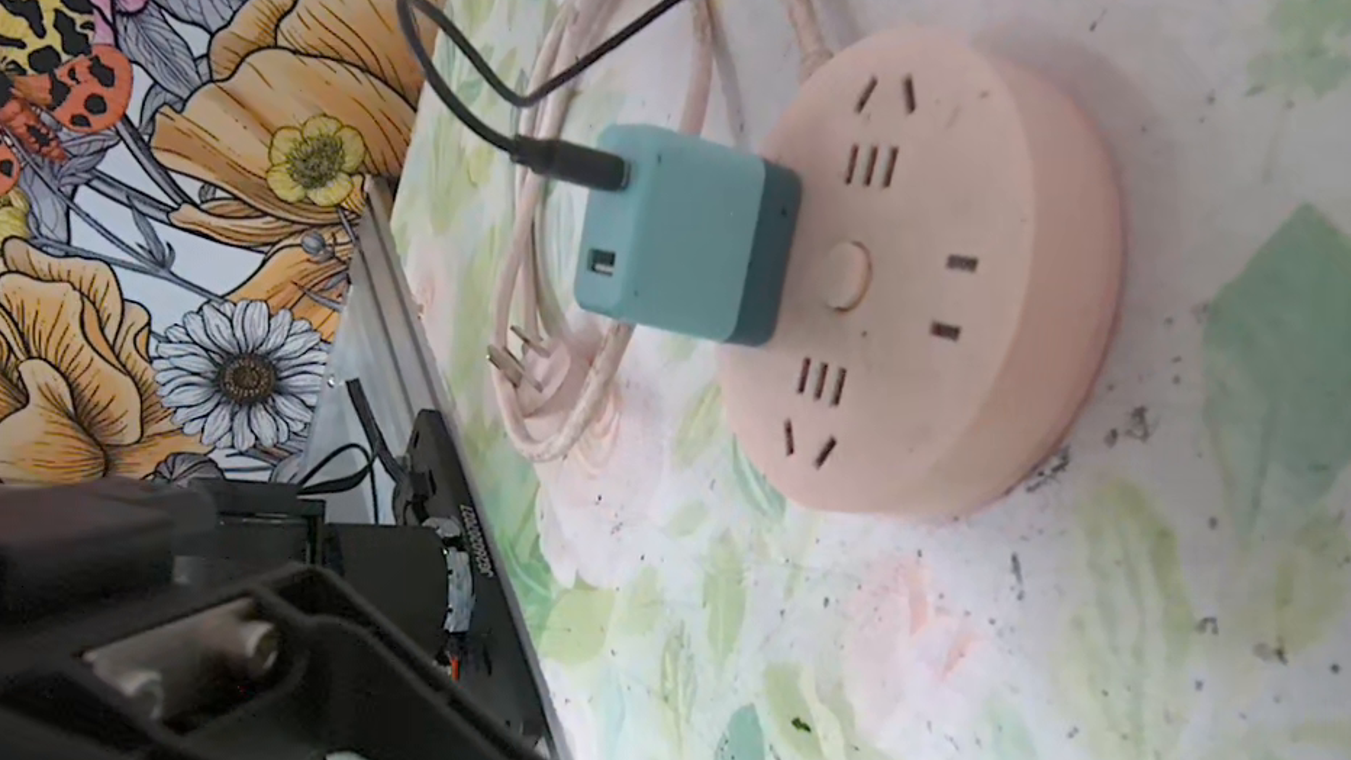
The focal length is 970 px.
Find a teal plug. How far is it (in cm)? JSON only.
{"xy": [687, 232], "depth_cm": 22.2}
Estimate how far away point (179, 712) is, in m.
0.116
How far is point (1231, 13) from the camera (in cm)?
18.2
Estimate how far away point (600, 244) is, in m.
0.228
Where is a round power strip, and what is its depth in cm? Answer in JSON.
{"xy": [919, 377], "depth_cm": 20.3}
